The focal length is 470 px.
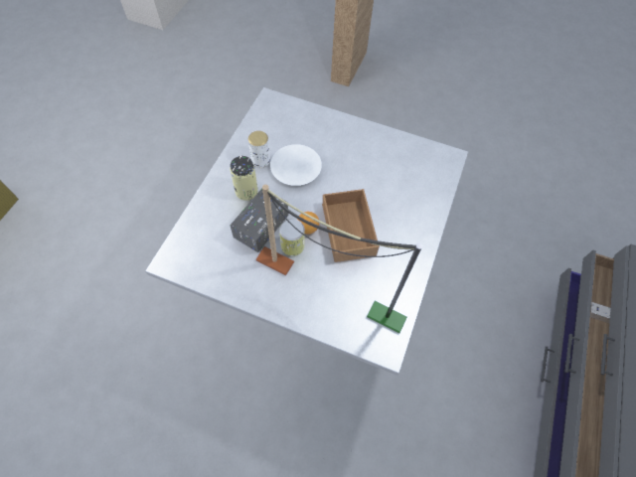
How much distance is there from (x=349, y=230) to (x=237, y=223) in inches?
14.11

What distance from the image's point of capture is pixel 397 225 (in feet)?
4.997

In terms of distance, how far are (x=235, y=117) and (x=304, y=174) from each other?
3.602 ft

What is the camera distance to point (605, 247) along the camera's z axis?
2195mm

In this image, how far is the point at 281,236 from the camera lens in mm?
1372

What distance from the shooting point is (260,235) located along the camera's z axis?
1.403m

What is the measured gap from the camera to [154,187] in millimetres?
2301

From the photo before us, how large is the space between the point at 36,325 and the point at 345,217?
1.405 m

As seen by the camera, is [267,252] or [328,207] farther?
[328,207]

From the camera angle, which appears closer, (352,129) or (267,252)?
(267,252)

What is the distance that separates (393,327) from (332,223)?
1.283 ft

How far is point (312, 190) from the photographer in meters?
1.581

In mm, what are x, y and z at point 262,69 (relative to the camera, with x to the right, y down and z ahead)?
(-321, -986, 2717)

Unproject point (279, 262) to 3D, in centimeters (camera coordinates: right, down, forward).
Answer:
(-11.7, 7.5, 143.1)

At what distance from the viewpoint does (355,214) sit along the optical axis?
153.6 cm

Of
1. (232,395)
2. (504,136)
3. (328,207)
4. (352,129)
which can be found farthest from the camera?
(504,136)

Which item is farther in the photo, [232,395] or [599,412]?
[232,395]

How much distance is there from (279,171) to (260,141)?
131mm

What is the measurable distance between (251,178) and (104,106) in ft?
5.049

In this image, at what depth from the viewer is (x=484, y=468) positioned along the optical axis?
173.1 cm

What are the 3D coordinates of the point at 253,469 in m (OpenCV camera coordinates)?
(-0.235, 0.847, 1.712)

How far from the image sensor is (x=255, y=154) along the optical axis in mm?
1556

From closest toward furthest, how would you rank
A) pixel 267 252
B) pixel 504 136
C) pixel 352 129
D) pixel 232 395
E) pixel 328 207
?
pixel 267 252
pixel 328 207
pixel 352 129
pixel 232 395
pixel 504 136
